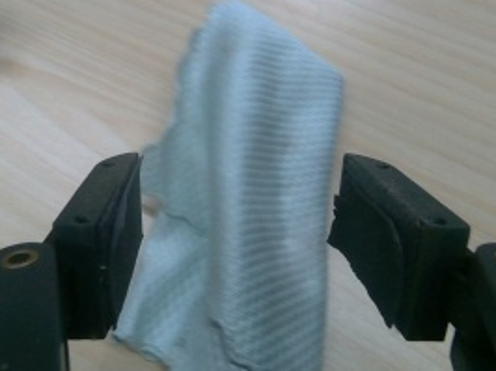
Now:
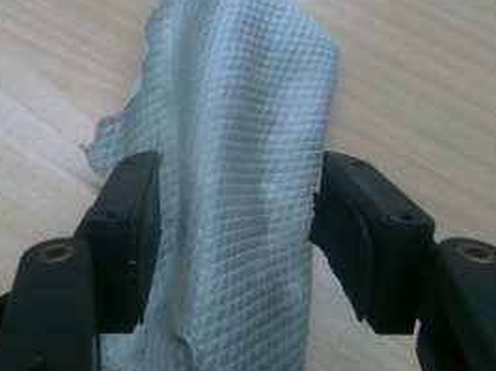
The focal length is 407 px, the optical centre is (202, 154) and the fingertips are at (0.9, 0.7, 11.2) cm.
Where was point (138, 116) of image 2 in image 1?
[174, 144]
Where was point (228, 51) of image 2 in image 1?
[246, 86]
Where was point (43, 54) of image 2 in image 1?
[93, 97]
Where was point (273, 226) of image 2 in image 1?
[291, 232]
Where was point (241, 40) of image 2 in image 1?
[257, 77]
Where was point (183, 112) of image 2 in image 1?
[210, 139]
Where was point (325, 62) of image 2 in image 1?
[331, 90]
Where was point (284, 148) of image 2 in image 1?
[298, 165]
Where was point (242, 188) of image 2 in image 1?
[263, 200]
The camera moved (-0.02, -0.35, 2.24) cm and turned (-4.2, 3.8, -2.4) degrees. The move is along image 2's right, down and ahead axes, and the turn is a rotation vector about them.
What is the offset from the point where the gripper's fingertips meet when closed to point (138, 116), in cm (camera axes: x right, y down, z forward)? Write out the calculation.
Same point in image 1: (174, 144)
Lens distortion: small
Corrected for the turn = (174, 144) rotated by (4.2, -3.8, 2.4) degrees = (148, 112)
Disparity in x = 148 − 138 = 10 px
Pixels from centre = 148 − 202 = -54 px
Depth = (focal length × move right − pixels from centre × move ahead) ÷ disparity = (407 × (-0.02) − (-54) × 2.24) ÷ 10 = (-8.14 − (-120.96)) ÷ 10 = 112.82 ÷ 10 = 11.3 cm
Right of the camera = (x − centre x) × depth ÷ focal length = (138 − 202) × 11.3 ÷ 407 = -1.8 cm
Down from the camera = (y − centre y) × depth ÷ focal length = (116 − 154) × 11.3 ÷ 407 = -1.1 cm
From the fingertips = (right, down, depth) − fingertips = (-1.8, -1.1, 11.3) − (0.9, 0.7, 11.2) = (-2.7, -1.8, 0.1) cm
If I closed now, would that point be between the fingertips? maybe
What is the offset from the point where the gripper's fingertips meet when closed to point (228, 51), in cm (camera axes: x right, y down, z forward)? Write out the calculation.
Same point in image 1: (246, 86)
Lens distortion: small
Corrected for the turn = (246, 86) rotated by (4.2, -3.8, 2.4) degrees = (223, 57)
Disparity in y = 57 − 51 = 6 px, too small to triangulate
Depth by eye ≈ 11.0 cm
Right of the camera = (x − centre x) × depth ÷ focal length = (228 − 202) × 11.0 ÷ 407 = 0.7 cm
Down from the camera = (y − centre y) × depth ÷ focal length = (51 − 154) × 11.0 ÷ 407 = -2.8 cm
From the fingertips = (right, down, depth) − fingertips = (0.7, -2.8, 11.0) − (0.9, 0.7, 11.2) = (-0.2, -3.5, -0.2) cm
If I closed now, would that point be between the fingertips? no
